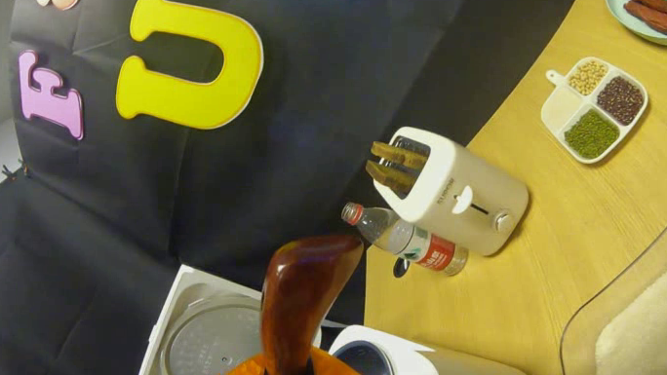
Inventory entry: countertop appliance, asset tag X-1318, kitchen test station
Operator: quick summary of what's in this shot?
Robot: A tilted view of a wood-tone table with a white toaster holding bread, a plastic bottle and a divided dish of beans, against a dark backdrop with colorful letters.
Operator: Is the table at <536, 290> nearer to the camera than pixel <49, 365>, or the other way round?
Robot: table at <536, 290>
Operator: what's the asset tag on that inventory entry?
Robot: The asset tag is X-1318.
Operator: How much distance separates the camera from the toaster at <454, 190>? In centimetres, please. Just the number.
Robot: 35.5
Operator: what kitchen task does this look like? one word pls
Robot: Toasting
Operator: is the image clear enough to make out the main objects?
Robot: Yes, it's a bit soft but the main objects are easy to make out.
